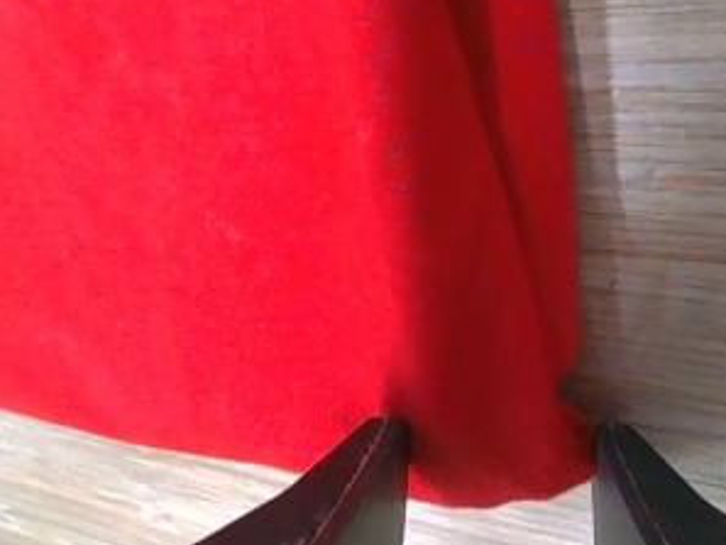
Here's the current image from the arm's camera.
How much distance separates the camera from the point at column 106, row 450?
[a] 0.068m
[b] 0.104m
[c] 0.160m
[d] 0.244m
[d] 0.244m

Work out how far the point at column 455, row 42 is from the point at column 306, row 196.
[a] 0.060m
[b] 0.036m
[b] 0.036m

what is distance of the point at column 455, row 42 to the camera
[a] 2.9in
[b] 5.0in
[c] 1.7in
[b] 5.0in

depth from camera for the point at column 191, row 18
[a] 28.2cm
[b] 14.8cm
[b] 14.8cm

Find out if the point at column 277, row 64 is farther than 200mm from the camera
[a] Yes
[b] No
[b] No

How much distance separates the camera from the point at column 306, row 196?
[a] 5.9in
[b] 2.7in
[a] 5.9in

